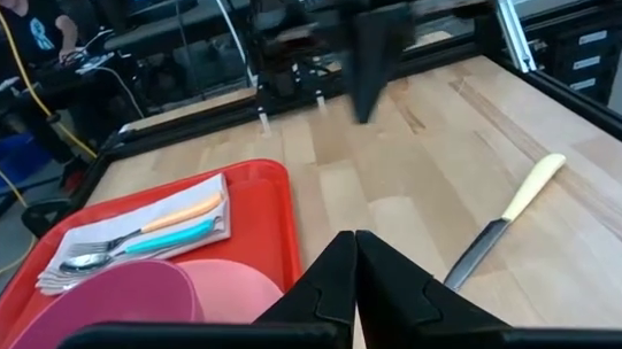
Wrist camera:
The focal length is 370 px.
Distance of pixel 102,282 from the lens? Give it in cm. Just the number.
30.6
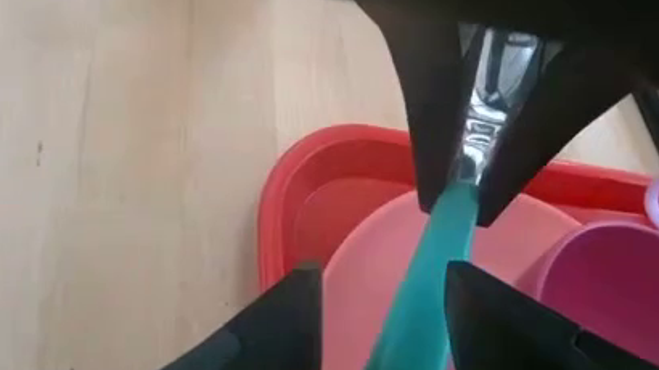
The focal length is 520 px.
Distance of pixel 108,79 from the lens? Give it in cm. Just the number.
24.8
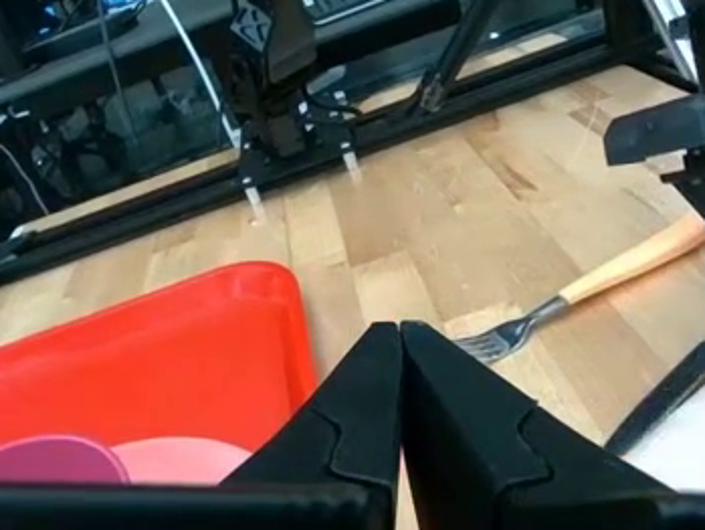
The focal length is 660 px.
Distance of pixel 364,233 from the lens? Give it in cm. Just the number.
54.7
